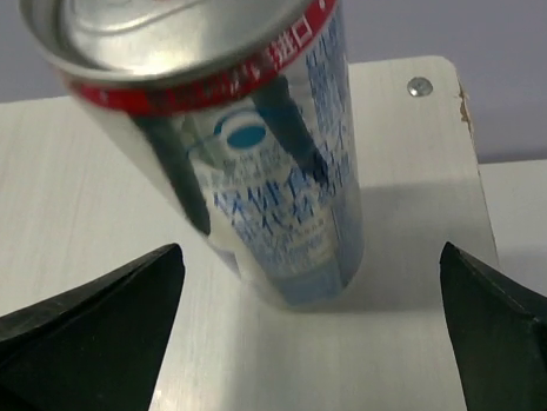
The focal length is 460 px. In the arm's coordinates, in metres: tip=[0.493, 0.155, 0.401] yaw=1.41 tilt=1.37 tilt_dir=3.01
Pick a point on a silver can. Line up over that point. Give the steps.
Silver can: at (194, 33)
Spot straight below the gripper: (309, 256)
Error right in the picture: about 0.001 m
Error up in the picture: about -0.005 m (as if seen from straight overhead; perspective puts the point's pixel above the landing spot)
Picture right, in the arm's axes = (cos(yaw), sin(yaw)) = (cos(1.41), sin(1.41)) = (0.160, 0.987)
Picture up, in the arm's axes = (-sin(yaw), cos(yaw)) = (-0.987, 0.160)
Move = error right * picture right + error up * picture up = 0.001 * (0.160, 0.987) + (-0.005) * (-0.987, 0.160) = (0.005, 0.000) m
Target = tip + move = (0.493, 0.155) + (0.005, 0.000) = (0.498, 0.155) m
Distance to move = sqrt(0.005^2 + 0.000^2) = 0.005 m
Lined up before the move (within 0.02 m)? 0.005 < 0.02, so yes
